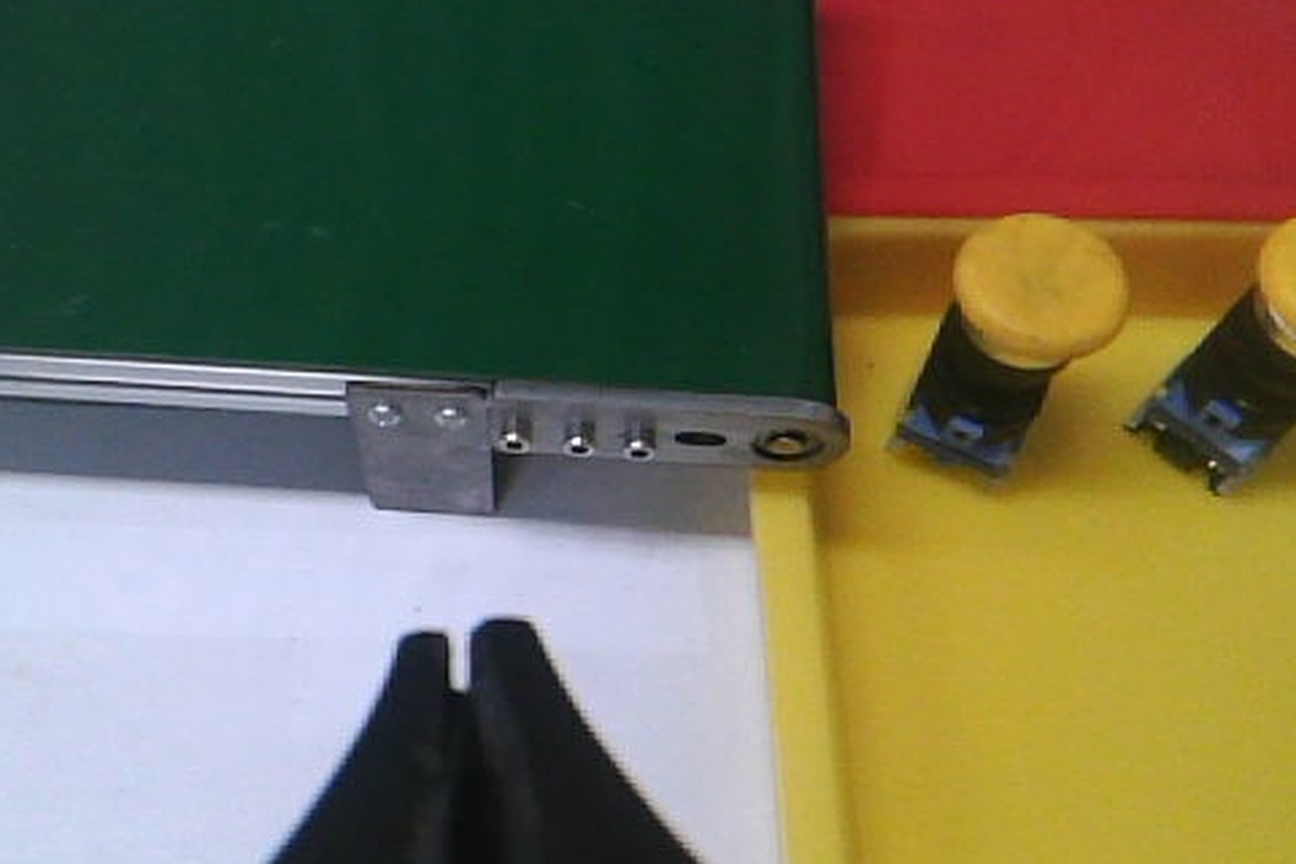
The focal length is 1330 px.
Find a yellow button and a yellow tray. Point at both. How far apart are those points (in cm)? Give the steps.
Yellow button: pixel (1043, 292), depth ≈ 29.9 cm
Yellow tray: pixel (1054, 676), depth ≈ 33.3 cm
Difference across the image ≈ 9.5 cm
Depth difference = 33.3 - 29.9 = 3.4 cm
Total distance = √(difference across the image² + depth difference²) = √(9.5² + 3.4²) = 10.1 cm
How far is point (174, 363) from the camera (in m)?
0.31
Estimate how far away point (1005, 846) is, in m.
0.31
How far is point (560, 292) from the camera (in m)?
0.31
